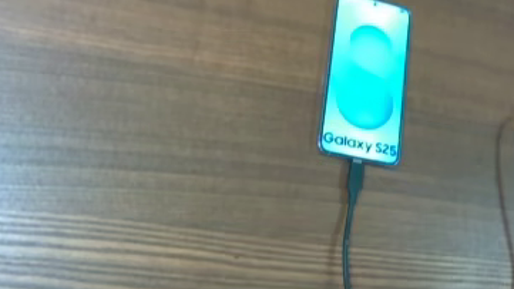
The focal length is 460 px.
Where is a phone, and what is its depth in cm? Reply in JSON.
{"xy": [368, 56], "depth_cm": 39.2}
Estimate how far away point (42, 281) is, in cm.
30.3
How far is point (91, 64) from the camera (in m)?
0.333
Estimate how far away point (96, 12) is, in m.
0.339
